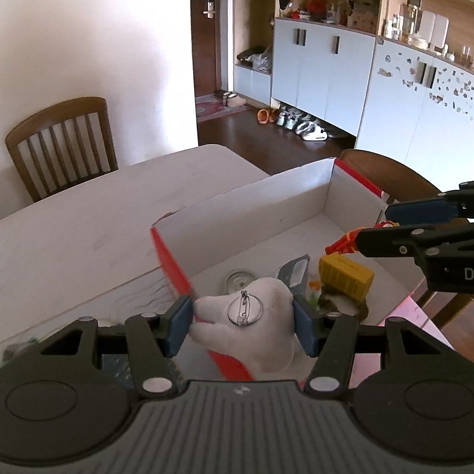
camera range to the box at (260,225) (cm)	40.2
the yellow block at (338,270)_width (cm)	4.2
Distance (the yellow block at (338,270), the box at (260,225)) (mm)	126
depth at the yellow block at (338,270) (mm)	342
